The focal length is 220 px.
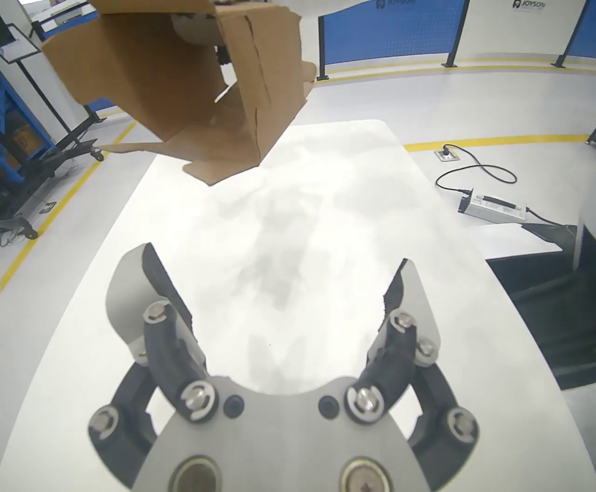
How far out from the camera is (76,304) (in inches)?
12.21

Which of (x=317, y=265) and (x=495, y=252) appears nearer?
(x=317, y=265)

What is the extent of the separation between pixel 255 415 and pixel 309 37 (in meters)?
3.183

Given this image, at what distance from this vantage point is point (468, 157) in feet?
4.493

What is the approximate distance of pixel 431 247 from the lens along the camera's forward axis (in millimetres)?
311

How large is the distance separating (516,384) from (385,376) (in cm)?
26.1

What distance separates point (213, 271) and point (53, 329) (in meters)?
1.259

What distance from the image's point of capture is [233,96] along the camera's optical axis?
0.199 metres

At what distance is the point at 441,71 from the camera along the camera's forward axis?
7.508 feet

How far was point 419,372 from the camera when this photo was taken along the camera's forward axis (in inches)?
2.82

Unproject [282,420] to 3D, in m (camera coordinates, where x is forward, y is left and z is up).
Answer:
(0.053, 0.001, -0.041)

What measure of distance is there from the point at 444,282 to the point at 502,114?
232.8 cm

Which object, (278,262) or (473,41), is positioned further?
(473,41)

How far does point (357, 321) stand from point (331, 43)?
310.0 centimetres

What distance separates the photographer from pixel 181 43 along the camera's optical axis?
6.28 inches

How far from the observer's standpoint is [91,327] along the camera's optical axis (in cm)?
28.5

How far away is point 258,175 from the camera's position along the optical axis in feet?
1.513

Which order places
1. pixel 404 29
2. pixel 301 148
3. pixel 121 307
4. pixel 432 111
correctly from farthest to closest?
1. pixel 404 29
2. pixel 432 111
3. pixel 301 148
4. pixel 121 307

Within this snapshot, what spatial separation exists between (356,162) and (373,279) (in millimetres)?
280

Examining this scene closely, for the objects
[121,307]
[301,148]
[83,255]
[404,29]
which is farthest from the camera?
[404,29]

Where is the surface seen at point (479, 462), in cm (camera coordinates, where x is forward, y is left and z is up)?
(16.6, -16.6, -18.1)

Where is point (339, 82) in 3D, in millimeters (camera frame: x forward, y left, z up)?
(2418, -608, 1872)

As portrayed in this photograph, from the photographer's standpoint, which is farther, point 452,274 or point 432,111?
point 432,111
